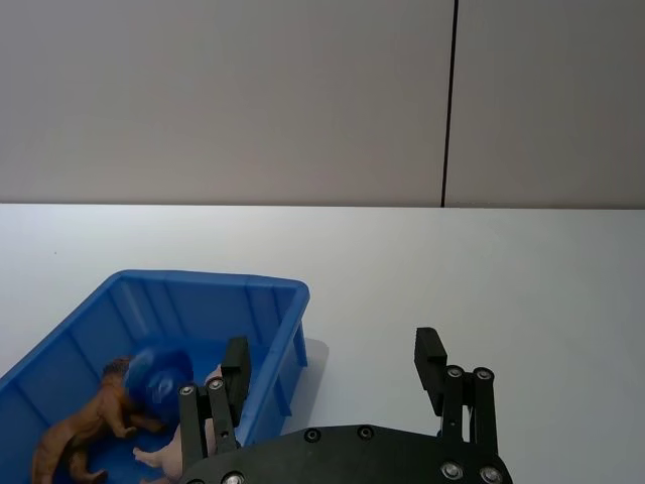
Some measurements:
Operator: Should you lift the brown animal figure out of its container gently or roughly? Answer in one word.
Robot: Gently
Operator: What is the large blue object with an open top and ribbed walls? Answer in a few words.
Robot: A plastic storage bin
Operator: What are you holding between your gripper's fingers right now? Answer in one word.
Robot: Nothing
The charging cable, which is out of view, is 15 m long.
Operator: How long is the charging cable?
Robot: The charging cable is 15 m long.
Operator: Is the spot at pixel 25,289 nearer to the camera than the spot at 150,378, or the other way round?
Robot: the spot at 150,378
Operator: What's the depth to the brown four-legged doll at 85,430?
Robot: approx. 26.6 centimetres
